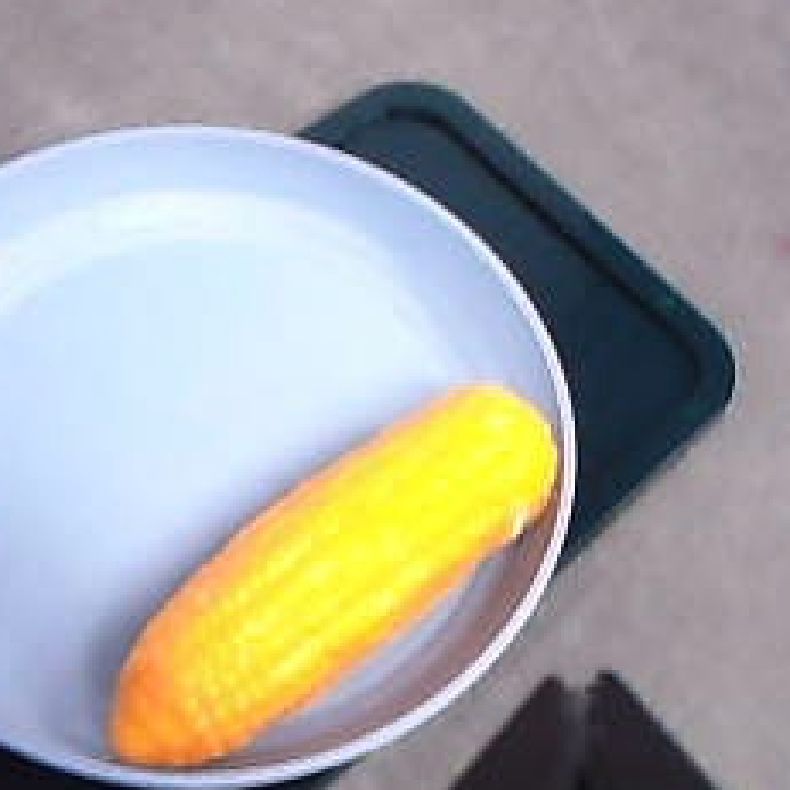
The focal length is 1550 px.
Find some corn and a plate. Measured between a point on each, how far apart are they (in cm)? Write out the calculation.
Corn: at (371, 538), depth ≈ 40.4 cm
Plate: at (141, 323), depth ≈ 47.0 cm
Difference in the image plane ≈ 9.7 cm
Depth difference = 47.0 − 40.4 = 6.6 cm
Straight-line distance = √(difference in the image plane² + depth difference²) = √(9.7² + 6.6²) = 11.7 cm
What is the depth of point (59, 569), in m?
0.421
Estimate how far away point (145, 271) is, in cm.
48.0
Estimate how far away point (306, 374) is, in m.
0.474
